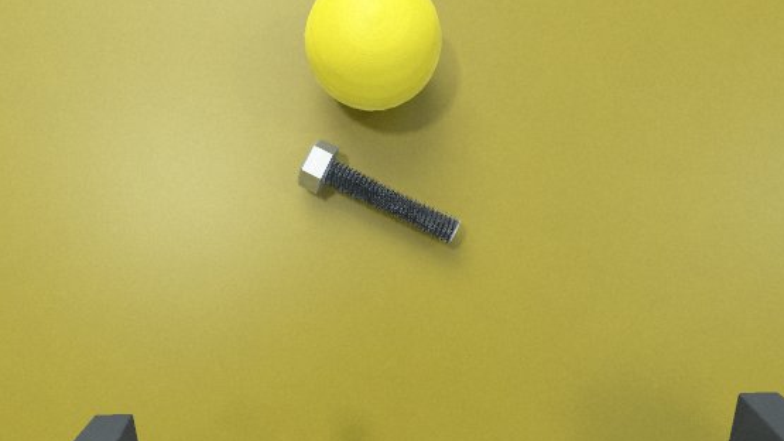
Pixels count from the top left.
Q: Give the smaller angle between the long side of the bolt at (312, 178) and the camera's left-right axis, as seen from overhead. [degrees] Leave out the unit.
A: 26
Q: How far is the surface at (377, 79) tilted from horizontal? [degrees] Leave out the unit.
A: 52
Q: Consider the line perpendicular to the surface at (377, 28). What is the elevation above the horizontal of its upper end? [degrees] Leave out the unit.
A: 78
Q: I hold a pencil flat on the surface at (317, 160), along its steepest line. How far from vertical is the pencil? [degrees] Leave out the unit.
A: 89
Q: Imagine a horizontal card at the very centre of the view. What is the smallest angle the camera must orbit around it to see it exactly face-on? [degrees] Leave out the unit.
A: 6
